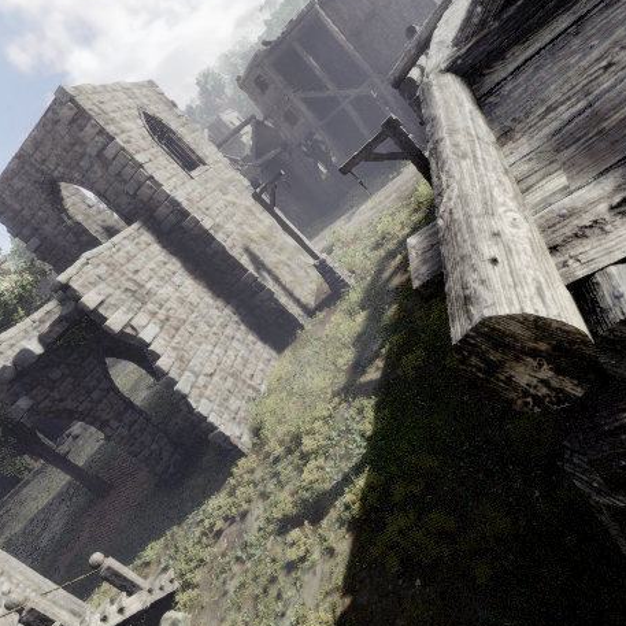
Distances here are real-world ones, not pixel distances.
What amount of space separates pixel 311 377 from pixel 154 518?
6.27 m

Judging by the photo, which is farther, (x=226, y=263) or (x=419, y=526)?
(x=226, y=263)

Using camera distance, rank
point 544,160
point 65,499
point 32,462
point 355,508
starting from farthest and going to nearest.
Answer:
point 32,462 → point 65,499 → point 355,508 → point 544,160

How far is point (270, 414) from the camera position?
14047 millimetres

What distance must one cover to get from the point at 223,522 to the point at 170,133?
1430 centimetres

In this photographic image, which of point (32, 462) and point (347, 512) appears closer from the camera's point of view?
point (347, 512)

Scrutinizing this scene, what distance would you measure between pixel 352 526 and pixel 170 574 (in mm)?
5195

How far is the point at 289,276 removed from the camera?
18.2 meters

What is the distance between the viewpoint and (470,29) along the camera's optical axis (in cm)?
270

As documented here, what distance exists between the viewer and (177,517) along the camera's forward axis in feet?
43.3

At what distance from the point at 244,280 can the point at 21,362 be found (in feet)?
23.2

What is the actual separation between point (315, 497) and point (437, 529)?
3461 mm

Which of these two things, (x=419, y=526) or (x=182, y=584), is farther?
(x=182, y=584)

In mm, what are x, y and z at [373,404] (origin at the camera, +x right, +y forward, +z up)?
(1464, 10780, -2148)

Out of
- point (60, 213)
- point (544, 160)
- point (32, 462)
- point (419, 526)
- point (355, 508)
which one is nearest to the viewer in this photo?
point (544, 160)

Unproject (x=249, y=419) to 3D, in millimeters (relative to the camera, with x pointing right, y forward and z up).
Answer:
(-1867, 13581, -3120)

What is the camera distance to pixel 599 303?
50.9 inches

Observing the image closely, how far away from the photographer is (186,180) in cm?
1616

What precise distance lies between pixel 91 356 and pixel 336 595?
35.2 feet

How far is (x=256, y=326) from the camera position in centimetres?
1674

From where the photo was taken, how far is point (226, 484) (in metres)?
12.9

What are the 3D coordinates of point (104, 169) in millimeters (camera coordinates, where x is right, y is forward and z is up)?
(-7097, 14739, 4966)

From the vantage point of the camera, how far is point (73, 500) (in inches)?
794
